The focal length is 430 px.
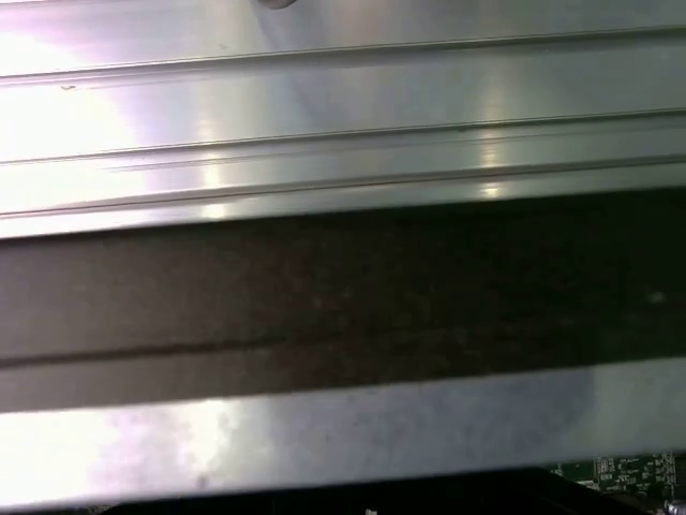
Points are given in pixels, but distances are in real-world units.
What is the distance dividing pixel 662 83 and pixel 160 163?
244 mm

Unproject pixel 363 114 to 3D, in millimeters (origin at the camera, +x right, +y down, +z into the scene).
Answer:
(11, -72, 202)

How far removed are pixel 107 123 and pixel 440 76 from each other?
0.16m

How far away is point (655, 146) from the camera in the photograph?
0.669 ft

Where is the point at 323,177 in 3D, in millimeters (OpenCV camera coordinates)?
(-8, -42, 203)

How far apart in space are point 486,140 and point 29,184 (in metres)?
0.22

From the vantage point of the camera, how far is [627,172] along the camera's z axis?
205 mm

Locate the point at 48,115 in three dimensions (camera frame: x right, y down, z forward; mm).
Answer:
(-139, -71, 200)

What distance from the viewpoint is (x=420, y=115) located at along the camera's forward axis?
7.96 inches

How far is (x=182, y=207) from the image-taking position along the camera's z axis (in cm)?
20.3

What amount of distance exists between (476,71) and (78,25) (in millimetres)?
190

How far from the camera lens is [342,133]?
0.664ft

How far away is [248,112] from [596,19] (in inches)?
6.76

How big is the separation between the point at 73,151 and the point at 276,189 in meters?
0.10

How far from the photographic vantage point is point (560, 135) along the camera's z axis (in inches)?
8.02

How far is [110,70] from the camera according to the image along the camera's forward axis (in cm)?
20.0

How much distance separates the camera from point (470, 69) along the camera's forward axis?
0.662 ft

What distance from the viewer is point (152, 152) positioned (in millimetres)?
201
